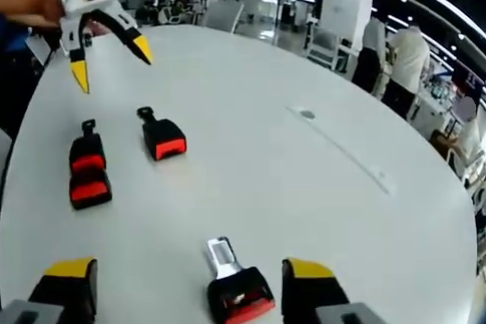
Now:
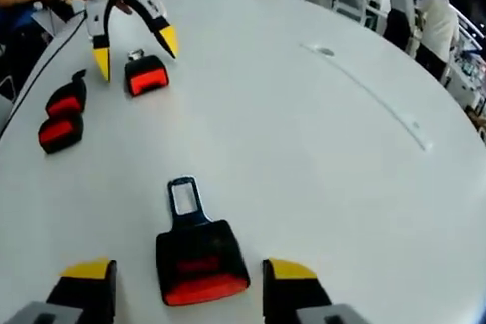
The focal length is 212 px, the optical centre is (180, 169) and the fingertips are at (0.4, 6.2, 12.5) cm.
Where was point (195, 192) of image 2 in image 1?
[230, 247]
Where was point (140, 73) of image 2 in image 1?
[163, 141]
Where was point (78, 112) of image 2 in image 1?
[103, 169]
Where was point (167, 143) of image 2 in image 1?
[195, 208]
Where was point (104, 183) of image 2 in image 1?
[145, 242]
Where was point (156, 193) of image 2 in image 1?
[194, 250]
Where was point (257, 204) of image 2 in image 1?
[270, 253]
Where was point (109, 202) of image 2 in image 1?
[154, 258]
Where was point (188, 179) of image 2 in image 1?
[223, 238]
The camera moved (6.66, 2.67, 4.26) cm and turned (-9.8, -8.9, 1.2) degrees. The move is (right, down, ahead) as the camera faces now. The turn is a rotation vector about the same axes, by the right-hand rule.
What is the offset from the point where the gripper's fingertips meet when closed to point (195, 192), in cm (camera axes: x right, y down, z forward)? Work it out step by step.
Same point in image 1: (230, 247)
Lens distortion: small
Without the rotation = (230, 247) rotated by (9.8, 8.9, -1.2) degrees = (264, 209)
Disparity in x = 264 - 195 = 69 px
Pixels from centre = 264 - 180 = 84 px
Depth = (focal length · move right - pixels from centre · move ahead) / disparity = (212 · 6.66 - 84 · 4.26) / 69 = (1411.92 - 357.84) / 69 = 1054.08 / 69 = 15.3 cm
Right of the camera = (x - centre x) · depth / focal length = (195 - 180) · 15.3 / 212 = 1.1 cm
Down from the camera = (y - centre y) · depth / focal length = (192 - 169) · 15.3 / 212 = 1.7 cm
From the fingertips = (right, down, depth) - fingertips = (1.1, 1.7, 15.3) - (0.4, 6.2, 12.5) = (0.7, -4.5, 2.8) cm
Between the fingers? no
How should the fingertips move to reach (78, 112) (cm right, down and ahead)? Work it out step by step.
Same point in image 1: (103, 169)
Lens distortion: too large to triangulate
Depth by eye ≈ 23.4 cm
Right of the camera ≈ -12.5 cm
Down from the camera ≈ -6.9 cm
From the fingertips = (right, down, depth) - fingertips = (-12.5, -6.9, 23.4) - (0.4, 6.2, 12.5) = (-12.9, -13.1, 10.9) cm
Between the fingers? no
